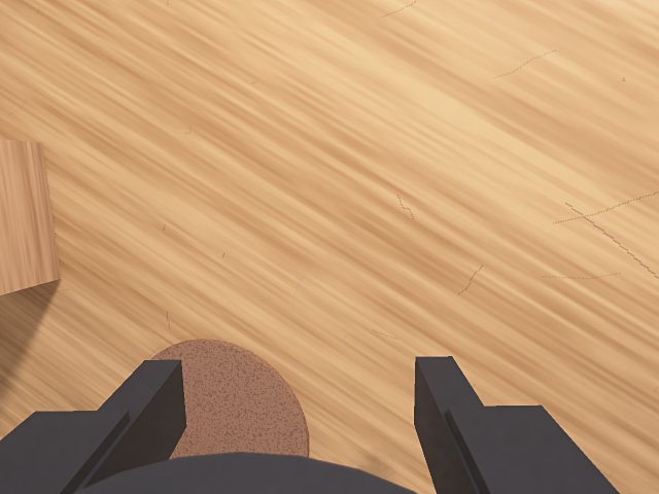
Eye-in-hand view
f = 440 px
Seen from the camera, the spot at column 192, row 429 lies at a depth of 9.0 inches.
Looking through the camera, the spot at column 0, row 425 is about 10.4 inches away.
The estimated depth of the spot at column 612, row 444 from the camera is 7.3 inches.
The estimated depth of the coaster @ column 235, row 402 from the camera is 8.6 inches.
